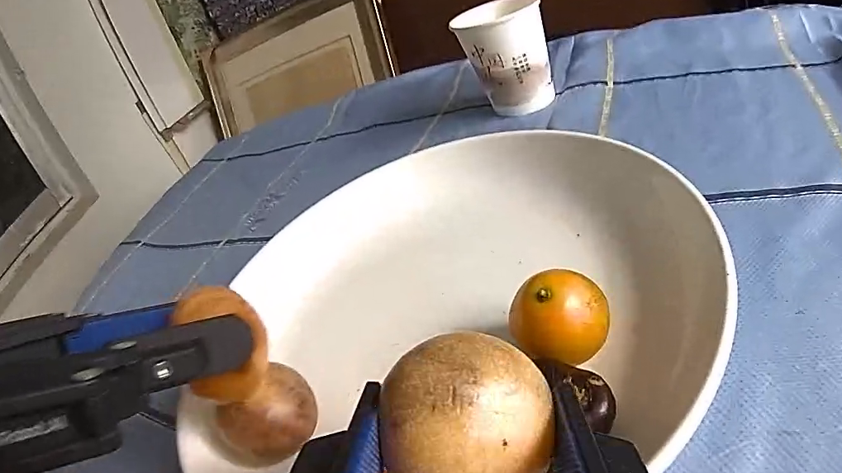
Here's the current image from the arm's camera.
Question: If the true camera distance of the orange fruit at pixel x=561, y=310 were mistakenly recorded as the distance of the large tan round fruit at pixel x=465, y=404, would the recorded value for the large tan round fruit at pixel x=465, y=404 be too low or too high?
A) too high B) too low
Answer: A

Question: Suppose a radar at the camera lens pinged once. Would the echo off the paper cup at pixel x=501, y=35 arrive before the echo off the orange fruit at pixel x=561, y=310?
A) no B) yes
Answer: A

Question: If the camera moved only as far as the large tan round fruit at pixel x=465, y=404 is away, would it still fall short of the paper cup at pixel x=501, y=35?
A) yes B) no
Answer: A

Question: Which side of centre would the orange fruit at pixel x=561, y=310 appear on in a copy of this photo wrongly mirrored left-to-right once, left or right?
A) right B) left
Answer: B

